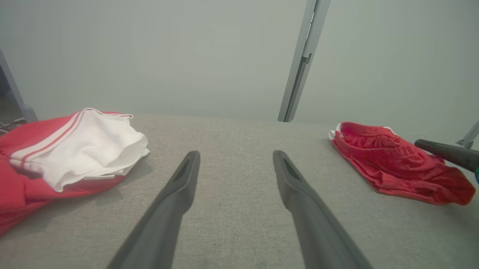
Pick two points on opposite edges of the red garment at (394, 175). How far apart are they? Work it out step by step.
Physical span ~ 7.7 cm
Endpoints: (384, 194), (413, 144)
Apparent span = sqrt((413 - 384)**2 + (194 - 144)**2) = 58 px
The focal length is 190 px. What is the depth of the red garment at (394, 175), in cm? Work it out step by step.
Distance from the camera = focal length * physical span / apparent span = 190 * 7.7 / 58 = 25.2 cm
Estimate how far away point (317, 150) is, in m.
0.327
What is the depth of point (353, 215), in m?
0.212
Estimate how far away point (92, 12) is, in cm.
50.4
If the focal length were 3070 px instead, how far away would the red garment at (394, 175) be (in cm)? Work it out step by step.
Distance from the camera = focal length * physical span / apparent span = 3070 * 7.7 / 58 = 407.6 cm
